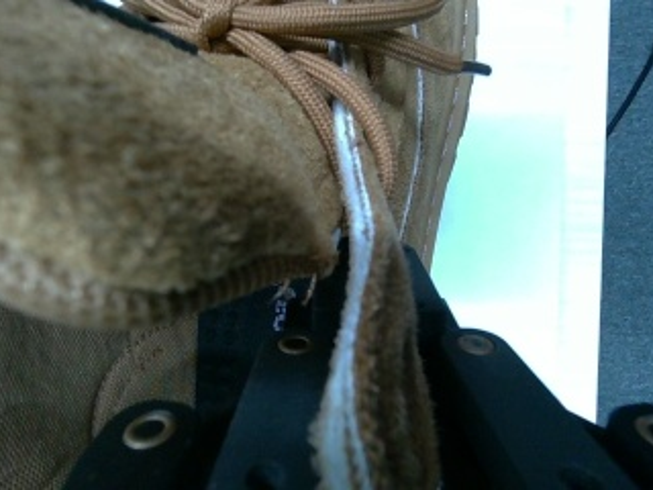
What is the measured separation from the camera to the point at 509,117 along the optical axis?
1.112ft

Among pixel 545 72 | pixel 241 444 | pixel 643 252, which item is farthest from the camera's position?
pixel 643 252

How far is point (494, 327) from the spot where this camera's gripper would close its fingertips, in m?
0.266

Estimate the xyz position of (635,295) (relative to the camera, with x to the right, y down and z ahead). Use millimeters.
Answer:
(623, 101, 894)

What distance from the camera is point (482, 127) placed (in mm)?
343

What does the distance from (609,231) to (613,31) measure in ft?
1.334

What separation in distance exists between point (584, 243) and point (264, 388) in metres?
0.347

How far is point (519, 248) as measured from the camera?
1.110 ft

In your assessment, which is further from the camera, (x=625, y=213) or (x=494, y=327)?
(x=625, y=213)

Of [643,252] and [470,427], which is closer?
[470,427]

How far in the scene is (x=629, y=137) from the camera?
0.895 metres

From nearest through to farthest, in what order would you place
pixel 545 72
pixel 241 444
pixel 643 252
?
pixel 241 444, pixel 545 72, pixel 643 252

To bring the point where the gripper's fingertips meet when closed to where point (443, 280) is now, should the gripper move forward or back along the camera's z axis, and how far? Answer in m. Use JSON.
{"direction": "forward", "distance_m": 0.237}

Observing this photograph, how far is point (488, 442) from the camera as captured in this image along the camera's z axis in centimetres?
5.6

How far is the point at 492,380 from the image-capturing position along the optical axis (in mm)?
64

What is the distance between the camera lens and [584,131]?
1.103 feet

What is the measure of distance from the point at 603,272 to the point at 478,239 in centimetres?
71.8

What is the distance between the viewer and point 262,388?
0.208 feet

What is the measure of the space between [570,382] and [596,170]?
0.164 m

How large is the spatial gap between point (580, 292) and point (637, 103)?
770mm

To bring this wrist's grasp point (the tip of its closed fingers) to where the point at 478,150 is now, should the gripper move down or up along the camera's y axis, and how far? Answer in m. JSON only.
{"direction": "up", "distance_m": 0.080}

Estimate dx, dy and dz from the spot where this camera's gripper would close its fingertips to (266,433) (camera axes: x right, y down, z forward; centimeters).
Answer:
(-1.5, 1.7, -5.7)

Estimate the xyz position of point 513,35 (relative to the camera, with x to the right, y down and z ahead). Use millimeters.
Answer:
(143, -160, 338)

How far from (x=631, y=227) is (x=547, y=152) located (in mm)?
718

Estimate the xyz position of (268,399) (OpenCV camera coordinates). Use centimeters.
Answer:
(-0.8, 2.1, 6.2)

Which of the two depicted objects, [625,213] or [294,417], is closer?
[294,417]

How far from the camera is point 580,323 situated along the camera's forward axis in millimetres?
342
